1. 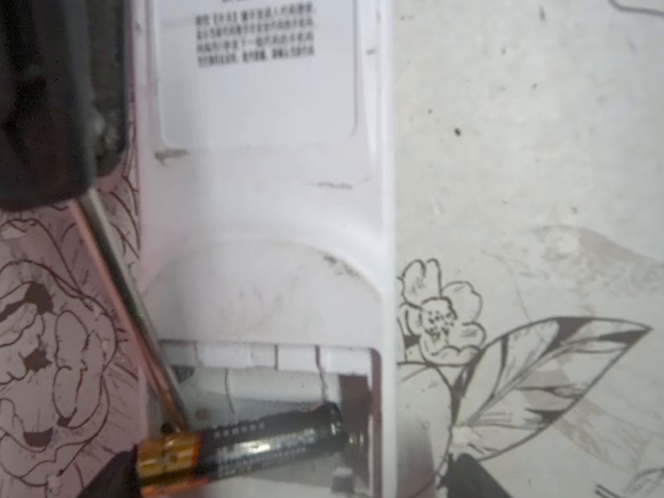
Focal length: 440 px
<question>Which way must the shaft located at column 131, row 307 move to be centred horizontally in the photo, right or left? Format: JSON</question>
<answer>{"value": "right"}</answer>
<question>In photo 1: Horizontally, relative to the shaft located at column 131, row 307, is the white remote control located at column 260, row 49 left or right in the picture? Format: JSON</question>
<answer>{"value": "right"}</answer>
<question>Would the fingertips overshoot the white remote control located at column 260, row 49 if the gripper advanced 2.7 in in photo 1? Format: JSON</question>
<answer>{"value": true}</answer>
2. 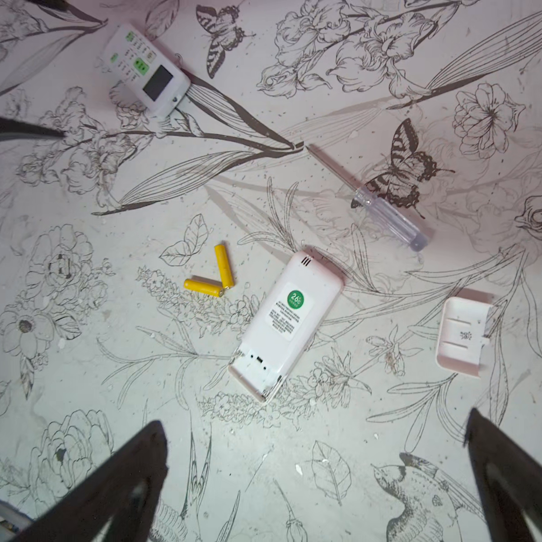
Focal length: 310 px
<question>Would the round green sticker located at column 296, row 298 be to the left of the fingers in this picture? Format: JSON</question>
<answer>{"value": true}</answer>
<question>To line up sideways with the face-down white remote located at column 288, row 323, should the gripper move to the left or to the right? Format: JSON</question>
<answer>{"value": "left"}</answer>
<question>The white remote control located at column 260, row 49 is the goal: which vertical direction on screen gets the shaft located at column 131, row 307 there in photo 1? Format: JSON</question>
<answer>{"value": "up"}</answer>
